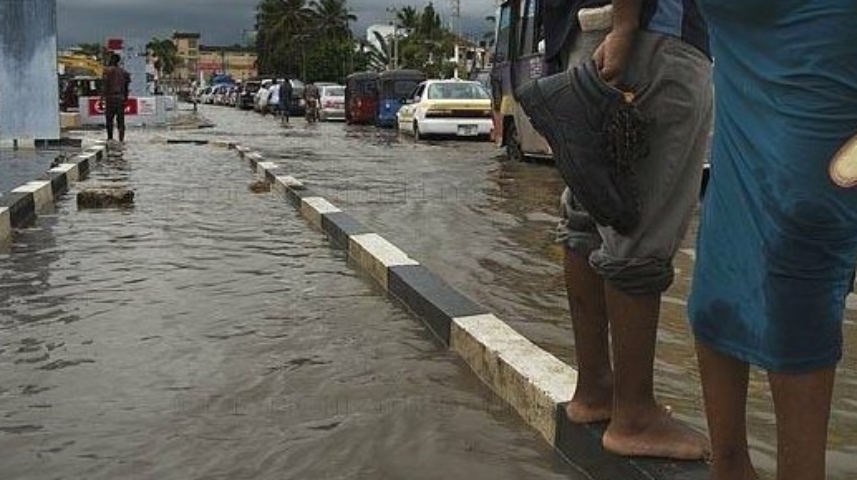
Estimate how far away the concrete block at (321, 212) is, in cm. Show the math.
Opposite edges: (300, 199), (342, 213)
Actual size: about 36.7 cm
Size in pixels = sqrt((342 - 300)^2 + (213 - 199)^2) = 44 px
Focal length: about 970 px
Distance from the camera = focal length * actual size / size in pixels = 970 * 36.7 / 44 = 809.1 cm
